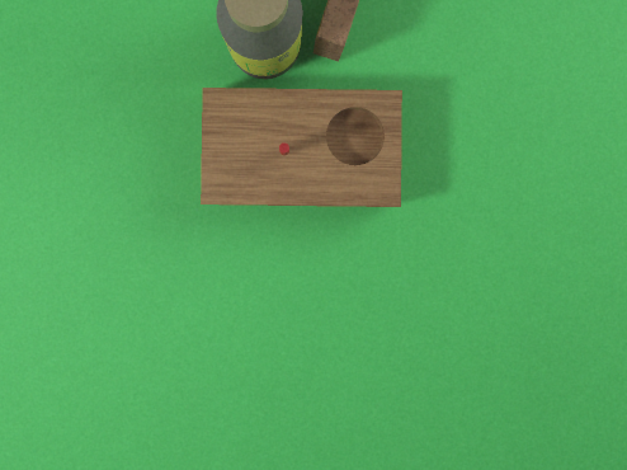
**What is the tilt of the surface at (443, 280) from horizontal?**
0°

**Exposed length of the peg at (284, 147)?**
1.5 inches

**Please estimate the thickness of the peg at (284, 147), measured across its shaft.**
0.2 inches

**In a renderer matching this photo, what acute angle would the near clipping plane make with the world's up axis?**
85°

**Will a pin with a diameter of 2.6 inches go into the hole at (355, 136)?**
nope

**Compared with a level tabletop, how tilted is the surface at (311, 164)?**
0°

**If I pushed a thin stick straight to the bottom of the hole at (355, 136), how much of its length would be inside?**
0.5 inches

